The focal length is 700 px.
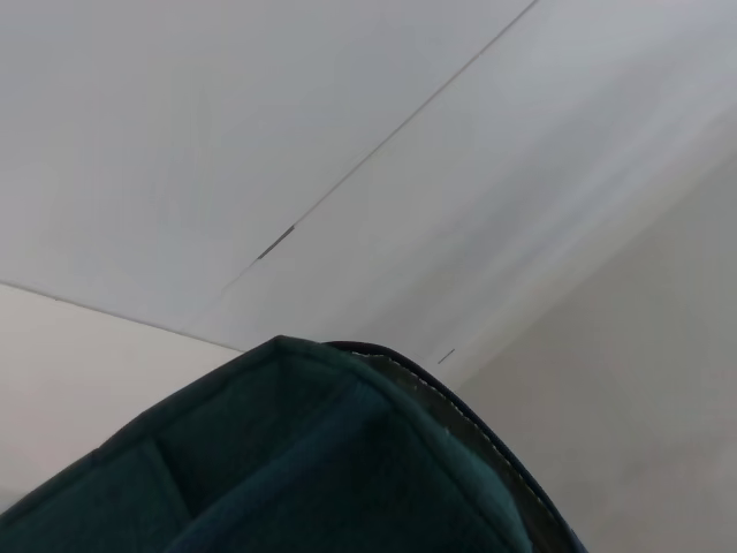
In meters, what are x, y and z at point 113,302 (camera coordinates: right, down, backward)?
(-0.192, 0.017, -0.548)

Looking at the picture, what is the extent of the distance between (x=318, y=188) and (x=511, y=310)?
0.851 meters

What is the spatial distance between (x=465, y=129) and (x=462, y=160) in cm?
5.3

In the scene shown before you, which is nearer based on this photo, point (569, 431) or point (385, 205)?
point (385, 205)

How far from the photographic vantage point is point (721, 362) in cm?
153.4

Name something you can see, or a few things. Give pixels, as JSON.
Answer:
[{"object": "bag", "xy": [299, 462]}]

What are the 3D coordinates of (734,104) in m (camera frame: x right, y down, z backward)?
(0.642, -0.303, -1.221)

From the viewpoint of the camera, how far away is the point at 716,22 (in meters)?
0.878

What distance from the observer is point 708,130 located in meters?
1.251

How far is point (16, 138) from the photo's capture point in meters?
0.383

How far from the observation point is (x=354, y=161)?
603 mm

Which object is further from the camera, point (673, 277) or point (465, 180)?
point (673, 277)

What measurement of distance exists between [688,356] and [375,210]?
1129 mm

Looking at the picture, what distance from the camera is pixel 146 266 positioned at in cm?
54.0

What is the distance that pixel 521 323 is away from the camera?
1.517 m

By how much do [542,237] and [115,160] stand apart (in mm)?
807

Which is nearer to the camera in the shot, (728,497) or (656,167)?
(656,167)

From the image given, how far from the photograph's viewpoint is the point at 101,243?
19.20 inches
